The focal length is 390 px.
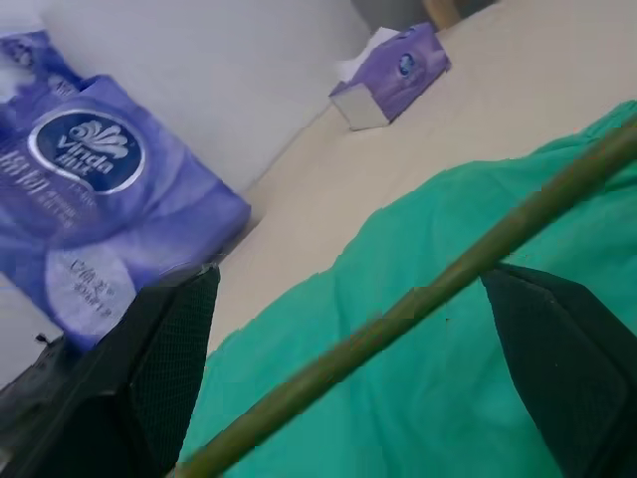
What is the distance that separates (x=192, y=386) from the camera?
0.083 metres

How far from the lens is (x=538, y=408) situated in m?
0.078

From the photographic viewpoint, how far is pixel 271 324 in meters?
0.246

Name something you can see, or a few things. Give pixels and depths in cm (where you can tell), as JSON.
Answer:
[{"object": "wire hanger", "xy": [438, 289]}, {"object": "shorts", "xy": [448, 399], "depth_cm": 12.1}]

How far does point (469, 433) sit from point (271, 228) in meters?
0.358

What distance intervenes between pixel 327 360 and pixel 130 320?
3.6 cm

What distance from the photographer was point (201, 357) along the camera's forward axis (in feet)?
0.292

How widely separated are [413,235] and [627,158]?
0.452 feet

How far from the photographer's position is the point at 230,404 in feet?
0.674

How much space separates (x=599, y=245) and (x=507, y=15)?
0.496m

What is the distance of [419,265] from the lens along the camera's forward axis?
0.182m

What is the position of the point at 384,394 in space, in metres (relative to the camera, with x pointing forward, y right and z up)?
(0.141, 0.024, -0.056)

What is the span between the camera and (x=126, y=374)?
0.193 feet

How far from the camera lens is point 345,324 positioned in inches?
7.48

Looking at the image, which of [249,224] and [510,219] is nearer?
[510,219]

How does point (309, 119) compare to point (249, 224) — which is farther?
point (309, 119)

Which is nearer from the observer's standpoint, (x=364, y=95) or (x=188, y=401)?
(x=188, y=401)

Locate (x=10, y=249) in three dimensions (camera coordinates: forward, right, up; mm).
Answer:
(412, -330, -10)
